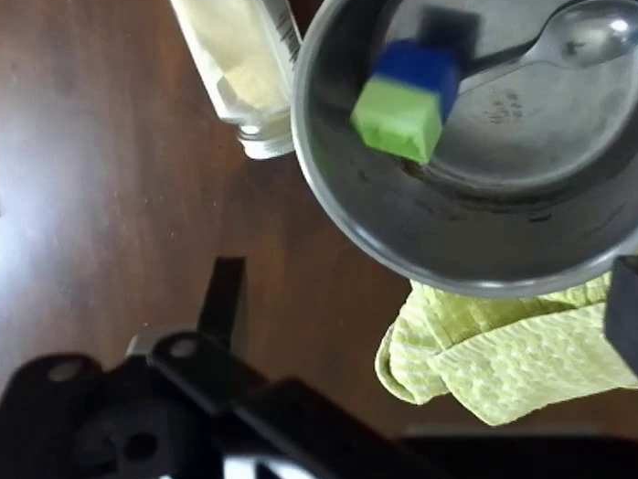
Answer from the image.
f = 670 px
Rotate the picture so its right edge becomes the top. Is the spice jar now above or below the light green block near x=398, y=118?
below
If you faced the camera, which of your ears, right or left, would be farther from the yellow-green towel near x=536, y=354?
right
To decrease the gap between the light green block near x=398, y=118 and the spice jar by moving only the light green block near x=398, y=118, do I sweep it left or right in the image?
left
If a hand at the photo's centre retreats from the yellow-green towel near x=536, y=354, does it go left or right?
left
